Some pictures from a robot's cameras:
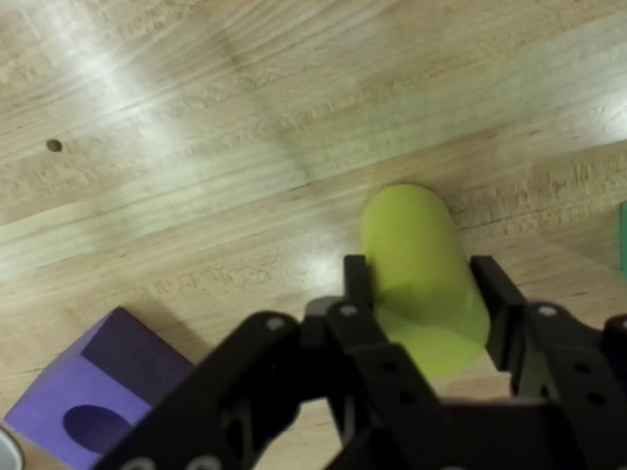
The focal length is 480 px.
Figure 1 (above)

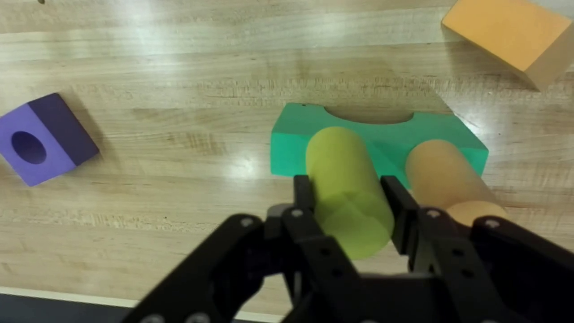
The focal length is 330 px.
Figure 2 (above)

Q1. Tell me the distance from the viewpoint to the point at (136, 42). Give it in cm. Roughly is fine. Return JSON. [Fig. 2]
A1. {"answer_cm": 31}

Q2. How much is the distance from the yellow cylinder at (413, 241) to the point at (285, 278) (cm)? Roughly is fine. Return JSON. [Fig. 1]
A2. {"answer_cm": 9}

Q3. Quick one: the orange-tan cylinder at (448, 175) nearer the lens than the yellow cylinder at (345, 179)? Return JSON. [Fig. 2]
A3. {"answer": false}

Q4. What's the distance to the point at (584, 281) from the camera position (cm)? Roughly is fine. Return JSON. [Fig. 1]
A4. {"answer_cm": 21}

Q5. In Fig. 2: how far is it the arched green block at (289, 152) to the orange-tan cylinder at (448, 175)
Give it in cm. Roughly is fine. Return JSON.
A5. {"answer_cm": 11}

